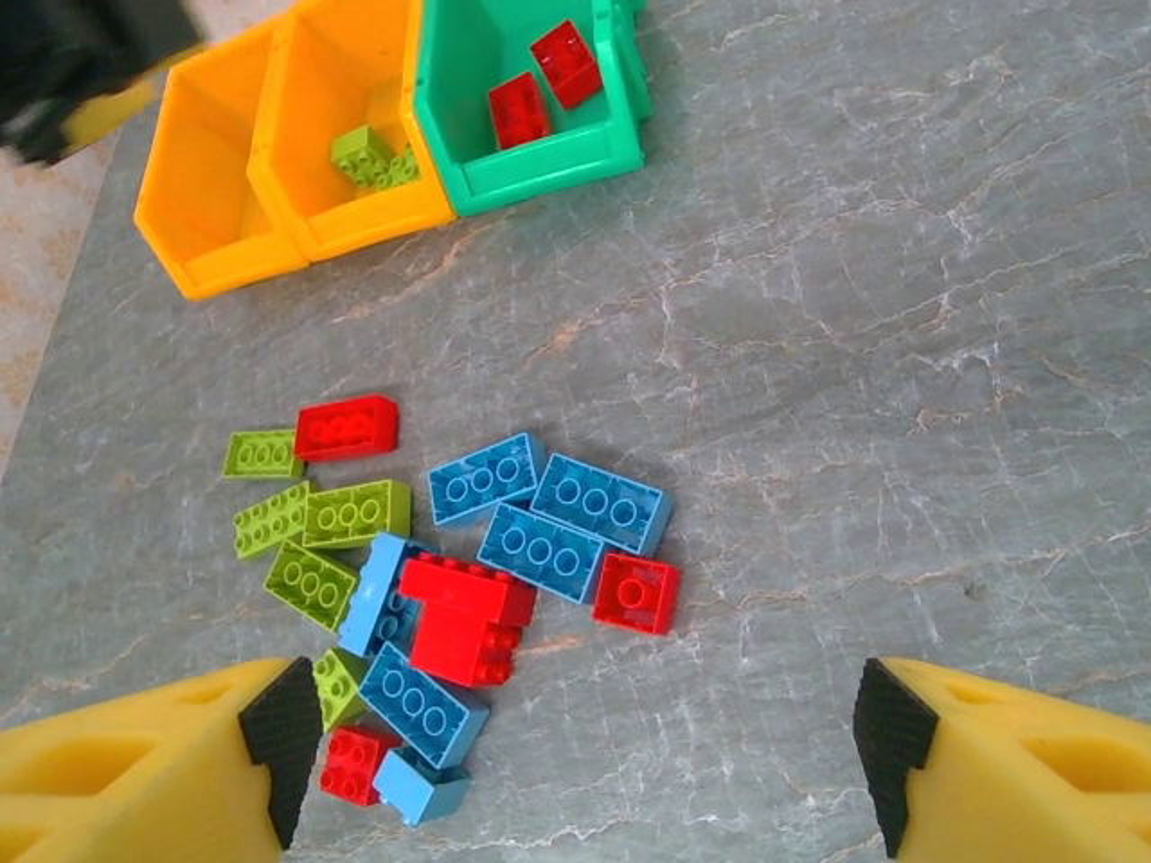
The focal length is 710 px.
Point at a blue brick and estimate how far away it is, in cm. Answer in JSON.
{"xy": [464, 486], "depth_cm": 38.6}
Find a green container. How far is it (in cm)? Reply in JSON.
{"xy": [477, 40], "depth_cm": 46.4}
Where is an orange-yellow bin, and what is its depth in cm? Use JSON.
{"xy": [342, 71], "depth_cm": 52.1}
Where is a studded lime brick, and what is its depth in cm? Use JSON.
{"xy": [270, 522], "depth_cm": 44.7}
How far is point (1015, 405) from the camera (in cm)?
29.9
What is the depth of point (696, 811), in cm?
30.3
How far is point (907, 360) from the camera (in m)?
0.323
